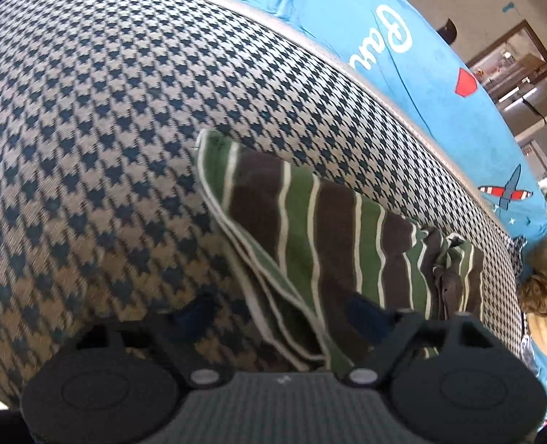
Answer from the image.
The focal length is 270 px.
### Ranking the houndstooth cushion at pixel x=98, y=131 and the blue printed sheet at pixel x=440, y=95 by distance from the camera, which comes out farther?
The blue printed sheet, it's more distant.

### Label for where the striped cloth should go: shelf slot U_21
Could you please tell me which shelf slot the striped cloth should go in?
The striped cloth should go in shelf slot U_21.

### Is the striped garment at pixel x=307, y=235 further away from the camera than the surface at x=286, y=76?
no

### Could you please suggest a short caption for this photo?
Striped cloth on a houndstooth surface

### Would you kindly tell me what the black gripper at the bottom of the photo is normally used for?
It is normally used for grasping and moving objects.

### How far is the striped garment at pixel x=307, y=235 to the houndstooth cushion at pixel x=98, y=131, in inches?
7.4 inches

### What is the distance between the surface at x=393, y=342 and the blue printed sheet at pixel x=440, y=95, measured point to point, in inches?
I get 20.5 inches.

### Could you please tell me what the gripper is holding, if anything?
It doesn't appear to be holding anything

